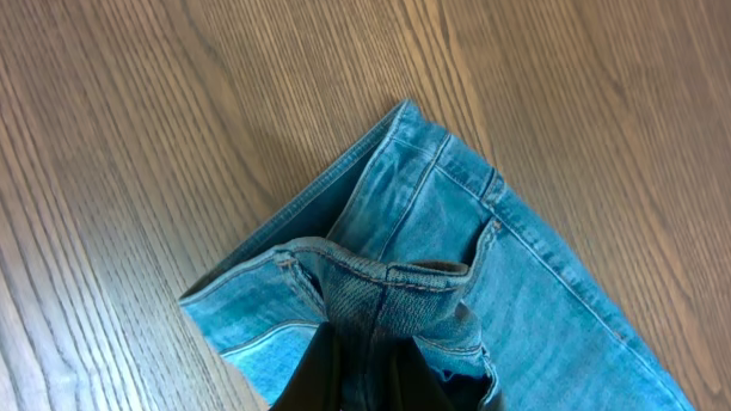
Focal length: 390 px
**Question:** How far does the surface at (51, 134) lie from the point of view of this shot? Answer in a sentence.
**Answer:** Looking through the camera, the surface at (51, 134) is about 246 millimetres away.

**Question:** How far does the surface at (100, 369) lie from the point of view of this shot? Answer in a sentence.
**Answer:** Looking through the camera, the surface at (100, 369) is about 249 millimetres away.

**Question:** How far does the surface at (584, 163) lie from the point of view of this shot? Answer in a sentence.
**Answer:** Looking through the camera, the surface at (584, 163) is about 302 millimetres away.

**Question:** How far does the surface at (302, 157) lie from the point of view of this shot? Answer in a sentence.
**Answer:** Looking through the camera, the surface at (302, 157) is about 269 millimetres away.

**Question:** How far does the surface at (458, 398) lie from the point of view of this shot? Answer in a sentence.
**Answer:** Looking through the camera, the surface at (458, 398) is about 277 millimetres away.

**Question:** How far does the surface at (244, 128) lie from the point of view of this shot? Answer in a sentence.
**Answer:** Looking through the camera, the surface at (244, 128) is about 263 millimetres away.

